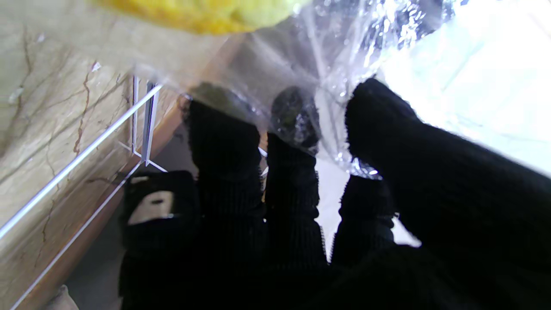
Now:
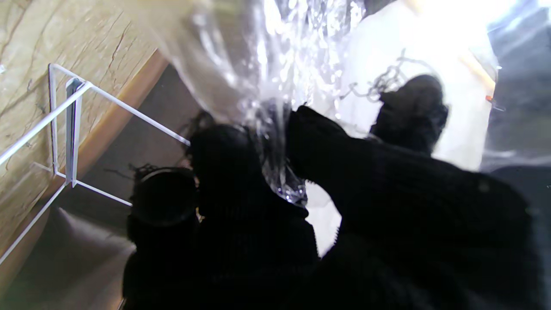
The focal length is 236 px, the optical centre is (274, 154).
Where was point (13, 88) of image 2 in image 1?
[106, 81]
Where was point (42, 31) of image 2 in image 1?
[131, 31]
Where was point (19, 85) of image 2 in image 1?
[110, 79]
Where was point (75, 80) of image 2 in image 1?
[154, 75]
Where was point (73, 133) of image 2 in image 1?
[150, 120]
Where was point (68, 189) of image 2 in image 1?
[142, 167]
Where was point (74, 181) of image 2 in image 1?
[147, 161]
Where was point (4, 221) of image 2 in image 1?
[93, 189]
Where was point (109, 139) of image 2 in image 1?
[178, 125]
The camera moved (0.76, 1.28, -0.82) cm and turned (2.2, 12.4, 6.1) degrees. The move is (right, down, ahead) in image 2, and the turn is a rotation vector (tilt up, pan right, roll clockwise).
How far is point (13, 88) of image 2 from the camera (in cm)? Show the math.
Match in image 1: (106, 81)
Lens distortion: too large to triangulate
Depth by eye ≈ 17.1 cm
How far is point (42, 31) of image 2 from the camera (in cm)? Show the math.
Match in image 1: (131, 31)
Lens distortion: too large to triangulate
Depth by eye ≈ 16.5 cm
